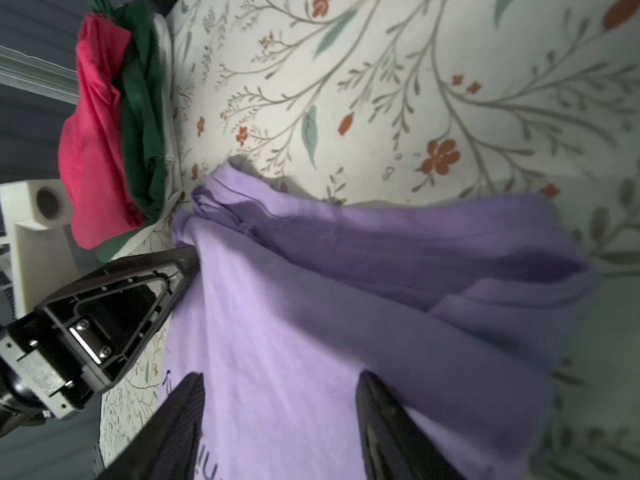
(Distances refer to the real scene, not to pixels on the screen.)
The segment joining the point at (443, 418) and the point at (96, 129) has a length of 12.8in.
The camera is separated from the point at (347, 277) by 5.0in.
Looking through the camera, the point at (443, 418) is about 3.5in away.
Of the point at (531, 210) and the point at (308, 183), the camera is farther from the point at (308, 183).
